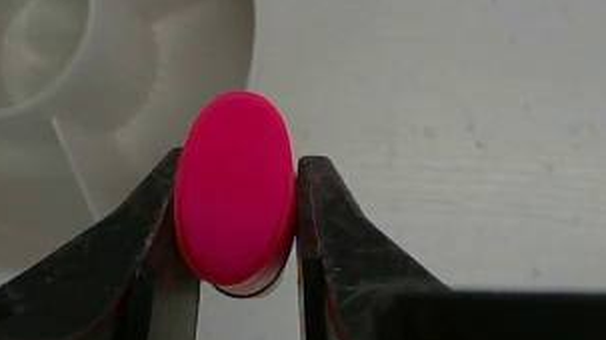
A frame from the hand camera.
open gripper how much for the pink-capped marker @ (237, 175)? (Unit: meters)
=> 0.018m
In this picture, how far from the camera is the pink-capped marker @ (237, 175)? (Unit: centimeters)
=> 12.0cm
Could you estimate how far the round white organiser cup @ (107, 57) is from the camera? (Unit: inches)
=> 9.0in
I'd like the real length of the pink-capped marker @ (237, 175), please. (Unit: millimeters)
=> 32mm
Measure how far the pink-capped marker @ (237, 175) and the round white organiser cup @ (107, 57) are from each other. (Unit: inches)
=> 4.7in
